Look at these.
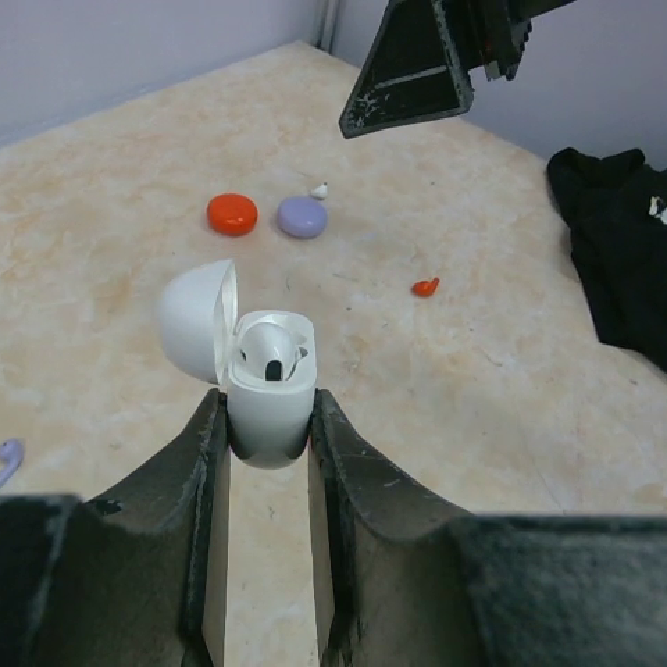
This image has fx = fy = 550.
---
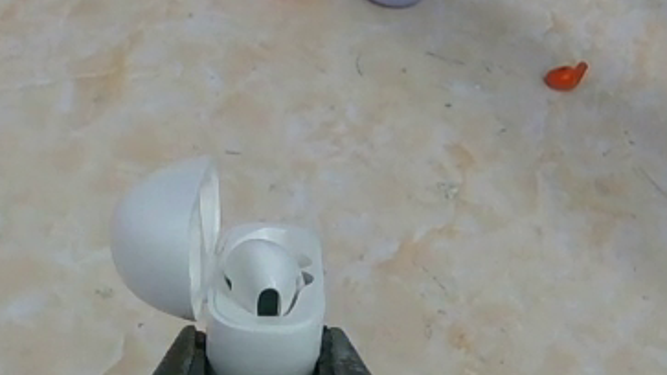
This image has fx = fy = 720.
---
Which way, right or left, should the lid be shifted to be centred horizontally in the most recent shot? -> Right.
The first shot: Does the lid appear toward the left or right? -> Left.
